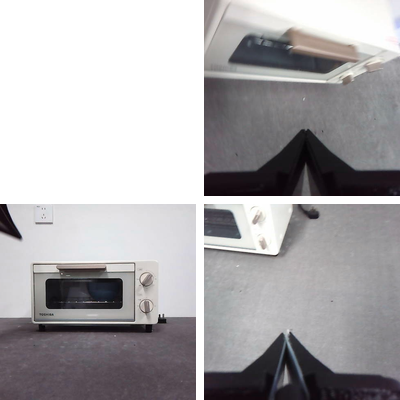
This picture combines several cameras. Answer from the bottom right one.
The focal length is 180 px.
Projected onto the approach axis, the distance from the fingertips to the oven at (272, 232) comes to 37.9 cm.
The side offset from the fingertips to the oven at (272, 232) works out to 3.7 cm left.
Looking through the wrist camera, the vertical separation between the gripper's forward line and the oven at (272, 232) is 6.6 cm up.
